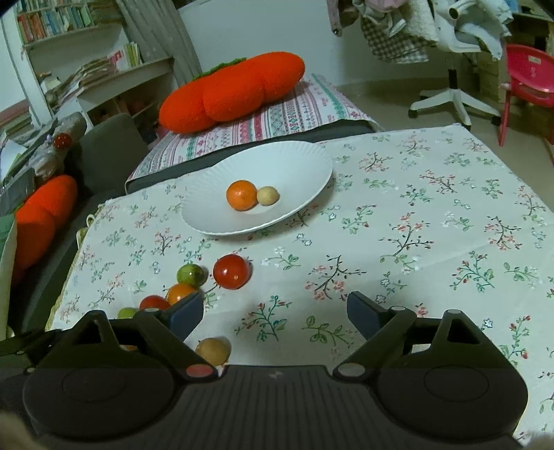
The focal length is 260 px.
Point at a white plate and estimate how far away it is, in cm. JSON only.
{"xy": [297, 168], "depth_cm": 35.9}
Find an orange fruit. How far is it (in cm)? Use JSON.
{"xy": [241, 192], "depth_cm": 32.8}
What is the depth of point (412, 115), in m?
1.126
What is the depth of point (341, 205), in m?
0.307
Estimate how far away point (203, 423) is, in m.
0.039
